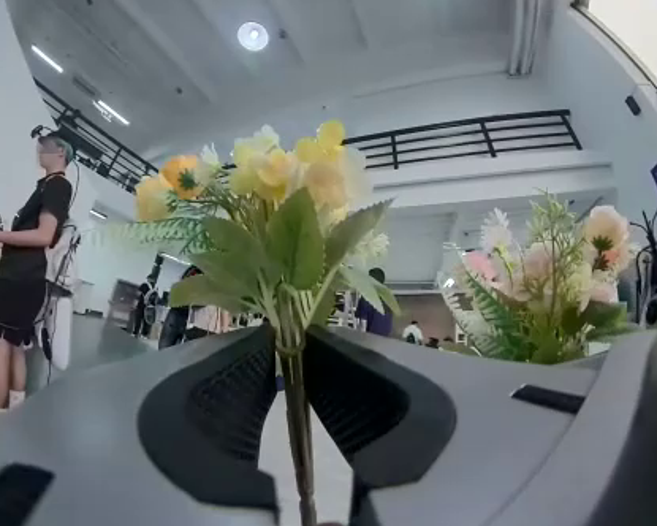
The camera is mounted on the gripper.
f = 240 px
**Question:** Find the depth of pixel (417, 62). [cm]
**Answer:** It's roughly 356.3 centimeters from the lens.

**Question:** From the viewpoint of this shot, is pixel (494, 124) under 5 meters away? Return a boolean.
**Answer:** true

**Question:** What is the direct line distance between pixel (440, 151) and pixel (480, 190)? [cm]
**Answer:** approx 85.6 centimeters

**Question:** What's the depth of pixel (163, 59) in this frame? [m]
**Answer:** 3.365 meters.

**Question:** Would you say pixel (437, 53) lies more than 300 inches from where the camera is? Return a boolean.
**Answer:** false

